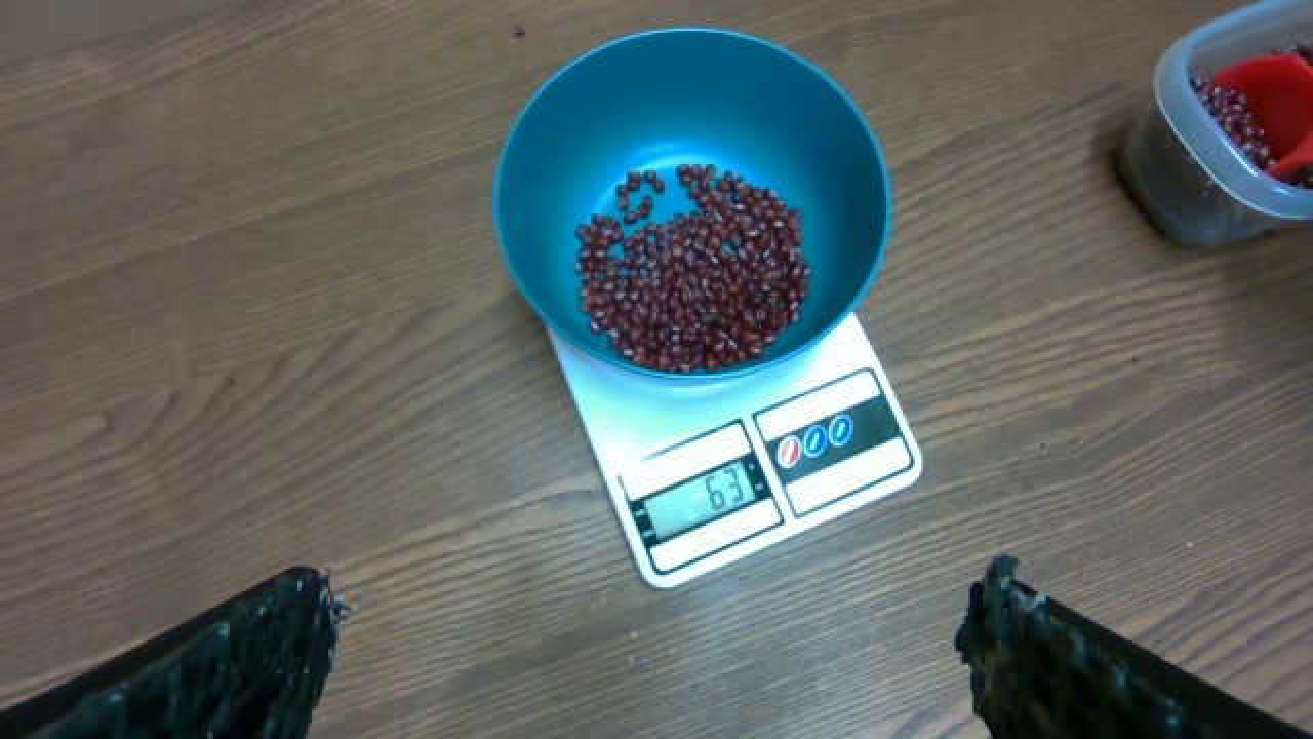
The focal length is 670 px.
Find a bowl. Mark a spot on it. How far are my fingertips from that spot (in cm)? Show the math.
Where the fingertips would meet: pixel (653, 607), depth ≈ 9.5 cm
Bowl: pixel (554, 185), depth ≈ 32.2 cm
Forward = object depth − fingertip depth = 32.2 − 9.5 = 22.7 cm
Right of the fingertips ≈ -5.0 cm
Down from the fingertips ≈ -12.3 cm
Distance = √(forward² + right² + down²) = √(22.7² + (-5.0)² + (-12.3)²) = 26.3 cm
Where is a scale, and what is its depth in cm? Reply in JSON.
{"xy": [823, 483], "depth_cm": 33.2}
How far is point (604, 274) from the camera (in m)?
0.330
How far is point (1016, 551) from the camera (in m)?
0.338
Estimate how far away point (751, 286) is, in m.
0.326
